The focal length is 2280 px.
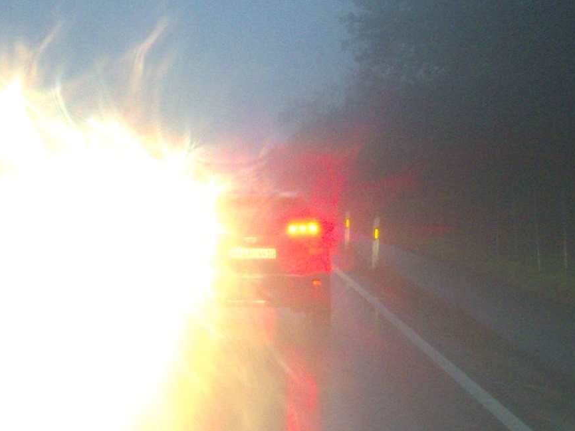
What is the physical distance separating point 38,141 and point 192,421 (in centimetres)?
1544

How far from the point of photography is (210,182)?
24.0m

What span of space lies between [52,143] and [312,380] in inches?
614

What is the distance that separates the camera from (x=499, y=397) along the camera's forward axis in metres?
17.4

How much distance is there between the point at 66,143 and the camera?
3859 centimetres

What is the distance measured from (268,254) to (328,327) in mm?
991

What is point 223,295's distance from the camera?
23974 mm

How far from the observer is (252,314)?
2414 cm

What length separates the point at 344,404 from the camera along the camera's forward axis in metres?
23.9

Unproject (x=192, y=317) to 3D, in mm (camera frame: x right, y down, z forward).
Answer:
(-1001, 1070, 23950)

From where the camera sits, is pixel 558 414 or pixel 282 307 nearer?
pixel 558 414

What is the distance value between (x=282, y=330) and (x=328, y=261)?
87 centimetres

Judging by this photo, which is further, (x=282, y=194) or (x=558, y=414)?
(x=282, y=194)

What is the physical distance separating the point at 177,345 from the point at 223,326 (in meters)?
0.52

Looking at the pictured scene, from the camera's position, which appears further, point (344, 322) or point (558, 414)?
point (344, 322)

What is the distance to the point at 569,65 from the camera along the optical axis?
122ft

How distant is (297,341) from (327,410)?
0.78 m

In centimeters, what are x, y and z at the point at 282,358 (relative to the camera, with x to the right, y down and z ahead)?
(-6, 151, 2415)

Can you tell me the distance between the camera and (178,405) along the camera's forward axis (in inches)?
937

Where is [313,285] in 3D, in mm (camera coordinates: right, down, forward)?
(271, 730, 23893)

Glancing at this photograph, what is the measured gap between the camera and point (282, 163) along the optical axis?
23996mm
